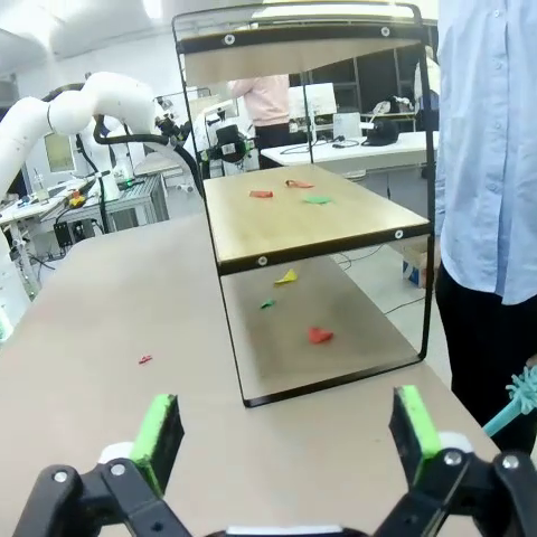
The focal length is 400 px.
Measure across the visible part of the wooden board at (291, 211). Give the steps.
Actual size ≈ 20.1 cm
Endpoints: (211, 226), (381, 196)
Size in pixels = √((381 − 211)² + (226 − 196)²) = 173 px
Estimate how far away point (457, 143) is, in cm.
56.7
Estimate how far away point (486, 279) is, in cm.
55.9
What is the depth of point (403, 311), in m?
2.095
